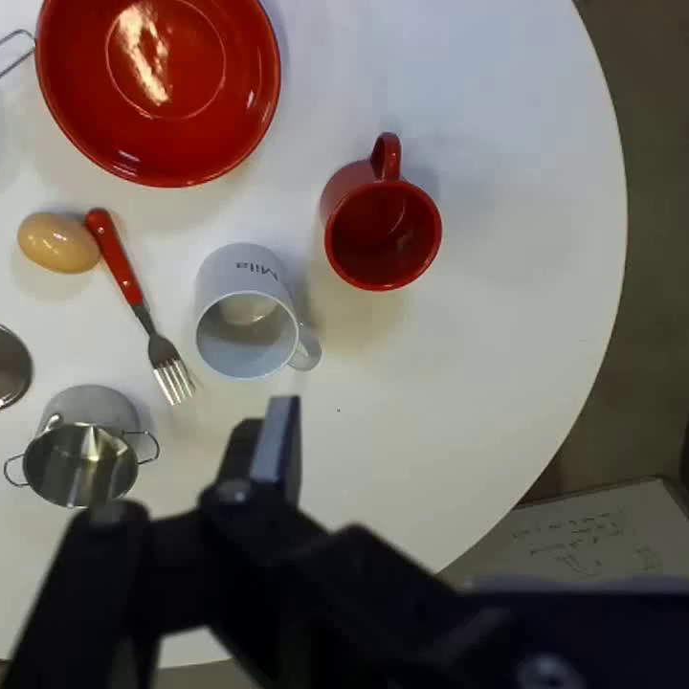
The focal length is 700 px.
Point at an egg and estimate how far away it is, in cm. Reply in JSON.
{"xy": [56, 242], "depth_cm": 54.0}
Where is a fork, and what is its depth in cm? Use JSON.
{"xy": [171, 371], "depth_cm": 63.5}
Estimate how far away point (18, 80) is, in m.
0.511
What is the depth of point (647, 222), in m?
1.470
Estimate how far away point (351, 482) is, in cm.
75.3
